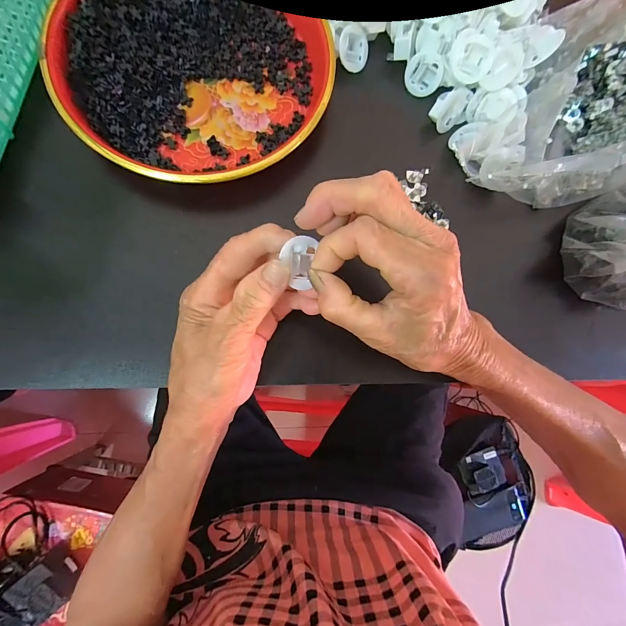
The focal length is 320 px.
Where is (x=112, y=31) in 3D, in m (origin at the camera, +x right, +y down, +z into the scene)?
(-0.155, -0.218, 0.247)

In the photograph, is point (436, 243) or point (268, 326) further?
point (268, 326)

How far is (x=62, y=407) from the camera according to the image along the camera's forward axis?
0.987m

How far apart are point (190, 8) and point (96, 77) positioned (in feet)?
0.339

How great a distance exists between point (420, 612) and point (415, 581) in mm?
26

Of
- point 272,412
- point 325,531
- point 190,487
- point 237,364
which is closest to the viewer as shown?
point 237,364

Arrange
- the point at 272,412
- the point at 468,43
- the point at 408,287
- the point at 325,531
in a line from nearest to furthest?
the point at 408,287, the point at 468,43, the point at 325,531, the point at 272,412

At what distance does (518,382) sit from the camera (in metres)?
0.201

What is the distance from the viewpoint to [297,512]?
1.163 ft

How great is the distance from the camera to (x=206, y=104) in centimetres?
27.2

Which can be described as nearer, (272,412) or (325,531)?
(325,531)

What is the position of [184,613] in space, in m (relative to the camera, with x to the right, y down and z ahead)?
(-0.110, 0.258, 0.273)

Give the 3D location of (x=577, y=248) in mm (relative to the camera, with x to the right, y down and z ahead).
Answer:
(224, -55, 269)

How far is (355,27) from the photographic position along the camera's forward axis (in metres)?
0.272

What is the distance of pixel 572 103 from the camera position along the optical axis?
30.6 cm

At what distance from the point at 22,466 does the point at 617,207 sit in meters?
1.188

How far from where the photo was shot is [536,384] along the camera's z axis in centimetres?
20.8

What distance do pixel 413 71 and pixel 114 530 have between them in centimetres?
45.1

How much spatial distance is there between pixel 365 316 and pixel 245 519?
11.33 inches

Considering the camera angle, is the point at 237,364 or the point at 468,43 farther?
the point at 468,43

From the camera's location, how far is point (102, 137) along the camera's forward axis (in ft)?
0.796

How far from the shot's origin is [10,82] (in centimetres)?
23.6
